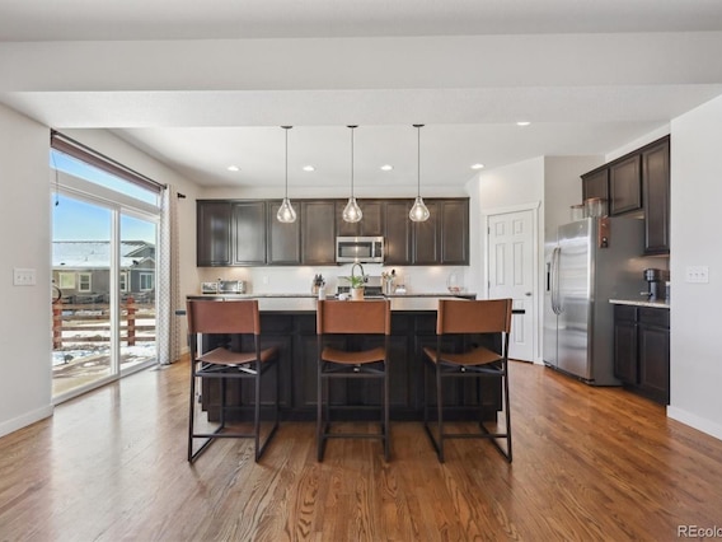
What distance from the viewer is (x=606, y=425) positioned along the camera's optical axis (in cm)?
273

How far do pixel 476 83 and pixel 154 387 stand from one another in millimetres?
3894

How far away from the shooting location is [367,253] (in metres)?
5.66

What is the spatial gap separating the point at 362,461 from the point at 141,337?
358 cm

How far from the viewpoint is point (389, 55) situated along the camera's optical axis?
2324mm

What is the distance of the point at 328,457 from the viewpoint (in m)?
2.23

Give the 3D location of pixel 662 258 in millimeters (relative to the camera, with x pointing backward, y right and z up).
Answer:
(-3786, 3088, 125)

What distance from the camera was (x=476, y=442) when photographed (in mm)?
2463

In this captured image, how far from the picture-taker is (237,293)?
18.8ft

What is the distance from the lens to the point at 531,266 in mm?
4637

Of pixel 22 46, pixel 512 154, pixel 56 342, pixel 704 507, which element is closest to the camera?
pixel 704 507

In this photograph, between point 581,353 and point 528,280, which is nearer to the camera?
point 581,353

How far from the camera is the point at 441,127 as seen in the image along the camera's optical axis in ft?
11.9

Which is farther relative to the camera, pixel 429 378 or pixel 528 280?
pixel 528 280

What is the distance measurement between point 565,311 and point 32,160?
5058 millimetres

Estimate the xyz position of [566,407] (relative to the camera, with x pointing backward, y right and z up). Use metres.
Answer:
(-3.09, 1.72, -1.15)

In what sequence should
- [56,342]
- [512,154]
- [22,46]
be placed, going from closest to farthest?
[22,46]
[56,342]
[512,154]

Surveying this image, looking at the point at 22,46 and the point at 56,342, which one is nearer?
the point at 22,46

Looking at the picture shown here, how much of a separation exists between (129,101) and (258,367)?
6.45 ft

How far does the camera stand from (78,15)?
212 cm

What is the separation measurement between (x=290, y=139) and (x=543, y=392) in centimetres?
362

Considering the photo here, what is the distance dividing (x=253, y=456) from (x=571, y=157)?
4.76 m

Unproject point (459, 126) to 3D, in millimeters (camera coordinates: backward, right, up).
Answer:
(-3596, 967, 1421)
